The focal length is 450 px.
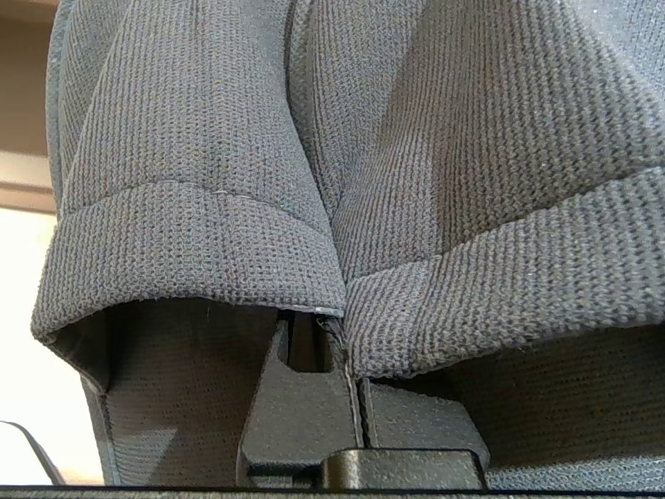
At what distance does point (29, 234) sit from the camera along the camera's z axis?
76.6 centimetres

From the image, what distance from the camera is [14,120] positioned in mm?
809

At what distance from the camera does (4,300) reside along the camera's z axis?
2.266ft

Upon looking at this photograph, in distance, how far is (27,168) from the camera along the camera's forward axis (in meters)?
0.757

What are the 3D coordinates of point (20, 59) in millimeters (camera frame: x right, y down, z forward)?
(-671, -410, 901)

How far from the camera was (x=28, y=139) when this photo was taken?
0.791 meters

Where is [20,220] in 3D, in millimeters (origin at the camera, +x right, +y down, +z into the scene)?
(-577, -53, 776)

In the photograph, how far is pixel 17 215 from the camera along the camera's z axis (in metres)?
0.781

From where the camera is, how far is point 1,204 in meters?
0.778

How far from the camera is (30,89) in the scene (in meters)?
0.858

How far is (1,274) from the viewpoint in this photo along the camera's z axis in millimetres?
713
